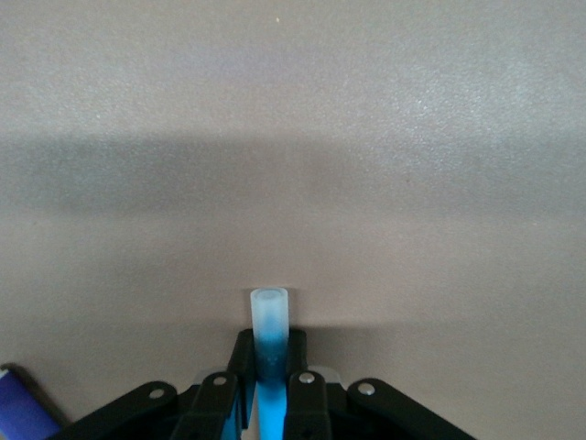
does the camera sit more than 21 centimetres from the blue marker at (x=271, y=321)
no
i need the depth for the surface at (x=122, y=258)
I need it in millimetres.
The distance between the lens and the surface at (x=122, y=258) is 151 millimetres.
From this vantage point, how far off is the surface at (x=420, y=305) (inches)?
Measured from the camera, the surface at (x=420, y=305) is 6.0 inches away.
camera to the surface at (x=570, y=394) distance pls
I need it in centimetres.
The estimated depth of the surface at (x=570, y=394) from the camera is 16.1 centimetres.
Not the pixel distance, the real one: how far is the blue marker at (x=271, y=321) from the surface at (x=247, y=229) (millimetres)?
The segment joining the blue marker at (x=271, y=321) and the surface at (x=247, y=229) has a length of 38 millimetres.
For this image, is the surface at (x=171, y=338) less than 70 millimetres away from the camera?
no
